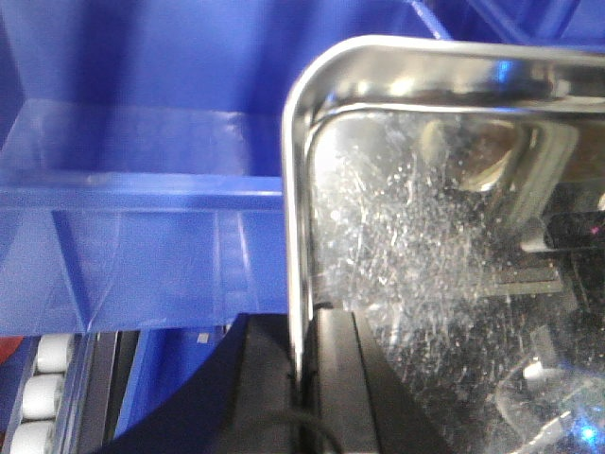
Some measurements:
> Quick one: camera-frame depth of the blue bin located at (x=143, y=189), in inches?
10.3
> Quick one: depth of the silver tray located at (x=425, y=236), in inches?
6.7
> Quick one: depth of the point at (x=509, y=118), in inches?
7.5
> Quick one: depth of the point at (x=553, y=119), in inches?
7.7
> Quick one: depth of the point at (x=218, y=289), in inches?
14.0
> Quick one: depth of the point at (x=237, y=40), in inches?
20.8
